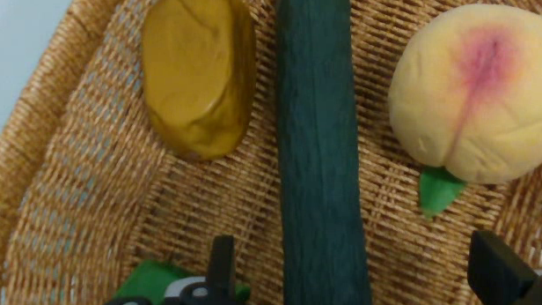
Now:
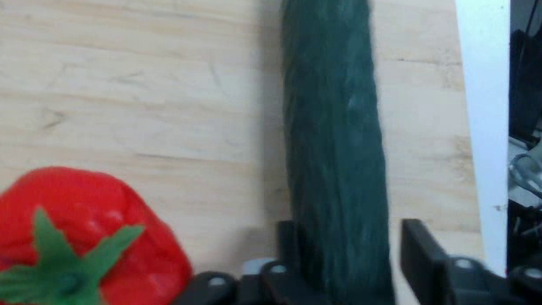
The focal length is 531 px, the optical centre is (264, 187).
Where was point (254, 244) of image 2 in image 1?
out of view
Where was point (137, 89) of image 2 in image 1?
out of view
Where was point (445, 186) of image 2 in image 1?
out of view
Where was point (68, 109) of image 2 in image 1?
out of view
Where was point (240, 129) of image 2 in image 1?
out of view
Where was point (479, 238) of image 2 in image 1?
out of view
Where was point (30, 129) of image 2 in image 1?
out of view
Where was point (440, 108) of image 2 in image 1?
out of view
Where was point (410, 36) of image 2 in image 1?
out of view
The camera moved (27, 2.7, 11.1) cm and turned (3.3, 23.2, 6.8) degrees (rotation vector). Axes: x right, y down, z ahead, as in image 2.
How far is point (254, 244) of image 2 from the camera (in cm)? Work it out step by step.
In image 1: out of view, so can't triangulate
Depth by eye ≈ 21.8 cm
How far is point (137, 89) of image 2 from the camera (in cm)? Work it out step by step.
In image 1: out of view, so can't triangulate
Depth by eye ≈ 23.1 cm
